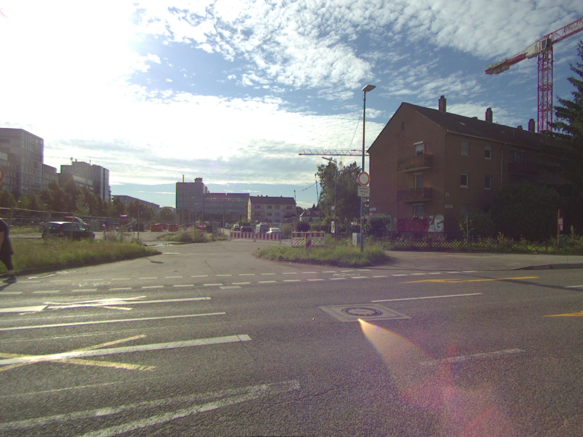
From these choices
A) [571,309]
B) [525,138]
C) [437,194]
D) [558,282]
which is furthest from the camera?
[525,138]

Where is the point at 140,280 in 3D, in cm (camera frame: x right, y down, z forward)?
(-406, 161, 943)

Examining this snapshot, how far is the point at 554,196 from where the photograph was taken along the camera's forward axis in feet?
98.0

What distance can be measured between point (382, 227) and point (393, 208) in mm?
5109

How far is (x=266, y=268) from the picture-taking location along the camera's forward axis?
12343 millimetres

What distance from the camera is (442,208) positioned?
31.8 meters

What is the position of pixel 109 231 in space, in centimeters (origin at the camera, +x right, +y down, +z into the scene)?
(-1318, 90, 2531)

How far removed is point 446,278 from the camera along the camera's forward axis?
10305mm

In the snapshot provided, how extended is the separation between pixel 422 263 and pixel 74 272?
1219cm

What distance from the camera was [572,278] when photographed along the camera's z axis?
35.3 ft

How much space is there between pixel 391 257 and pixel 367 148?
85.9ft

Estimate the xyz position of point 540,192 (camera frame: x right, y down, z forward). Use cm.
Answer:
(1991, -202, 2994)

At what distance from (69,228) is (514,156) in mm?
39639

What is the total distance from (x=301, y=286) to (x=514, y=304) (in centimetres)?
428

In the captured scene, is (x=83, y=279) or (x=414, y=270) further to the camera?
(x=414, y=270)

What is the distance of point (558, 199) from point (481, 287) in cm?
2724

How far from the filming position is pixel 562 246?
21.1 metres

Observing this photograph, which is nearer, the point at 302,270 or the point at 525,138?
the point at 302,270

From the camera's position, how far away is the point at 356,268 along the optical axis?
1266 centimetres

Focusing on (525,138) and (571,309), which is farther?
(525,138)

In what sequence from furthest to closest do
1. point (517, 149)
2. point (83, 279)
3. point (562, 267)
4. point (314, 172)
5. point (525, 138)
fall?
1. point (314, 172)
2. point (525, 138)
3. point (517, 149)
4. point (562, 267)
5. point (83, 279)

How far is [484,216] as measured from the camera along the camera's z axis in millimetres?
28520

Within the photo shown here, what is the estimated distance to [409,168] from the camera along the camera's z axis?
34812mm
